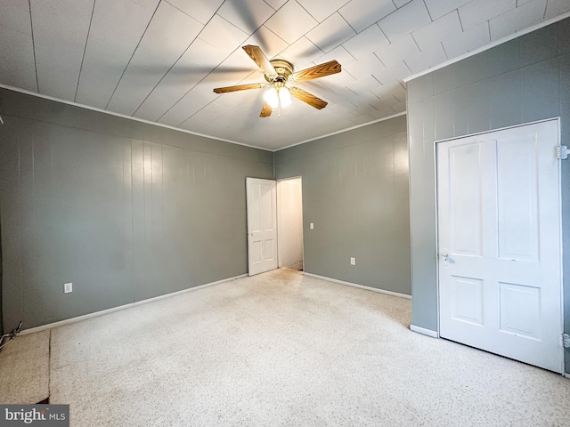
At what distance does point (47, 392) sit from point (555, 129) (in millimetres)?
4379

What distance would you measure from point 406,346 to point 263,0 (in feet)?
10.2

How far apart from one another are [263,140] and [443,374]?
4.25 meters

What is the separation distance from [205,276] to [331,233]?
2.44 metres

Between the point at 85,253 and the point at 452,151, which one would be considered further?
the point at 85,253

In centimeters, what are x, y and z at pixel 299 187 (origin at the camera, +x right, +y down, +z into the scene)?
(39, -69, 620)

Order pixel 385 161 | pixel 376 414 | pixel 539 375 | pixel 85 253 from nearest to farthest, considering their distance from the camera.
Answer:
1. pixel 376 414
2. pixel 539 375
3. pixel 85 253
4. pixel 385 161

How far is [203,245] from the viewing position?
4223 mm

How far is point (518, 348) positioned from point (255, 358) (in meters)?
2.27

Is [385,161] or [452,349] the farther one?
[385,161]

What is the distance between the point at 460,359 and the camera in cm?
207

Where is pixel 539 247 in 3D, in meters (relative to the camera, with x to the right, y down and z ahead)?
(2.06, 0.28, 1.91)

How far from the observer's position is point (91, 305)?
3084mm

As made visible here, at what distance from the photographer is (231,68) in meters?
2.27

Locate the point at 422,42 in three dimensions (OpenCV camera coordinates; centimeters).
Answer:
(117, -146, 200)

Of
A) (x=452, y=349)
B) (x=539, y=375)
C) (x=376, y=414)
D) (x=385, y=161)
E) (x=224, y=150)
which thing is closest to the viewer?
(x=376, y=414)

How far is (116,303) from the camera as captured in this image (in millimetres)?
3277

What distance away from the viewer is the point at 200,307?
3.36 meters

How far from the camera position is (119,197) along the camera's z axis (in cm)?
333

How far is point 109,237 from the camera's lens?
324 centimetres

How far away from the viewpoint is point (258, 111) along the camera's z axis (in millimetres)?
3270

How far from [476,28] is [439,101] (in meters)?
0.61
